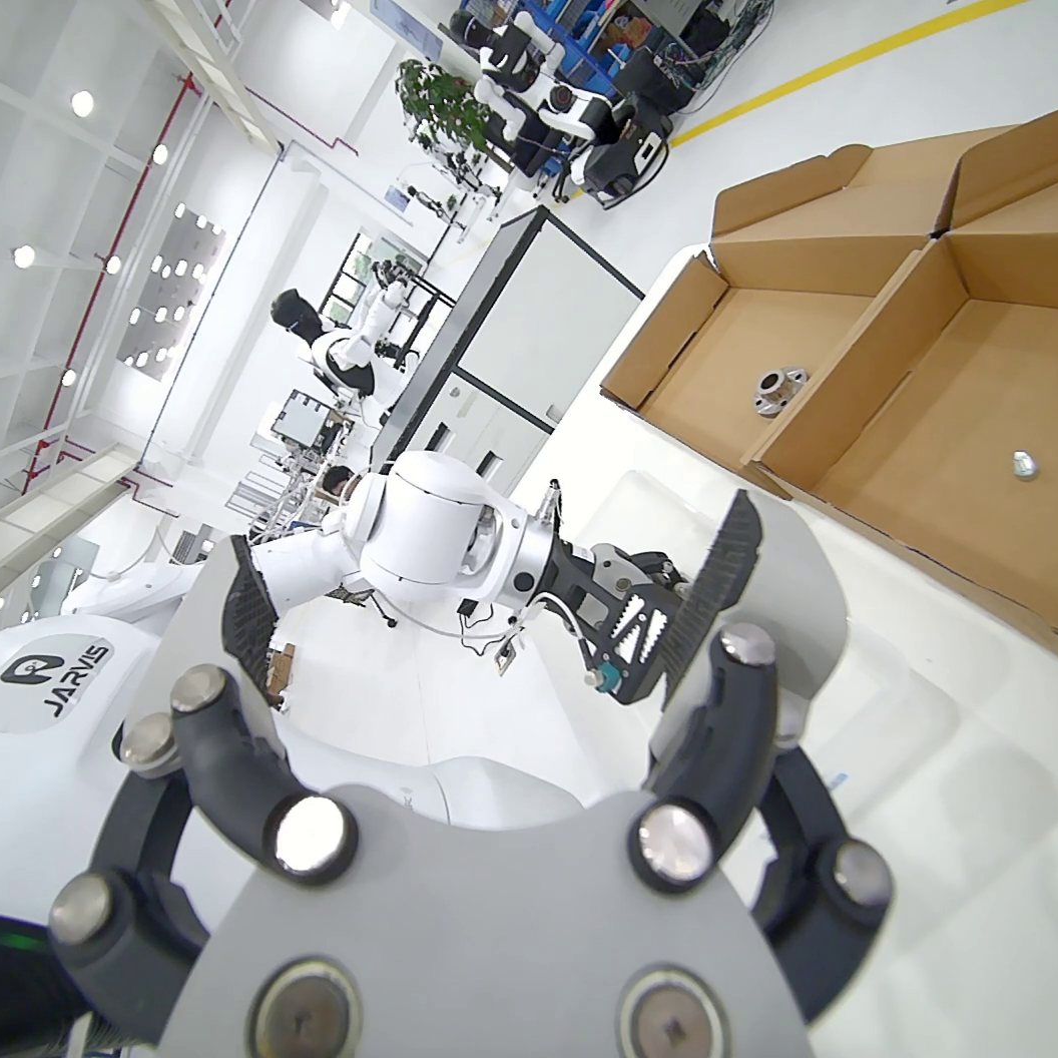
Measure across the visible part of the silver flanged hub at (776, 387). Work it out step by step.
Physical span ≈ 5.4 cm
Opposite edges: (755, 411), (794, 369)
Apparent span = √((794 − 755)² + (411 − 369)²) = 57 px
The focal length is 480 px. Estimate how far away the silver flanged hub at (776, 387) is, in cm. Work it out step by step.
Distance = focal length × physical span ÷ apparent span = 480 × 5.4 ÷ 57 = 45.5 cm
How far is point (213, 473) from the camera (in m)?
5.397
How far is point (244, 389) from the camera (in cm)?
494.3
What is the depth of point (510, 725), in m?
1.738
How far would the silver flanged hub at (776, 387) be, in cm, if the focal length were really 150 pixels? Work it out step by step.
Distance = focal length × physical span ÷ apparent span = 150 × 5.4 ÷ 57 = 14.2 cm
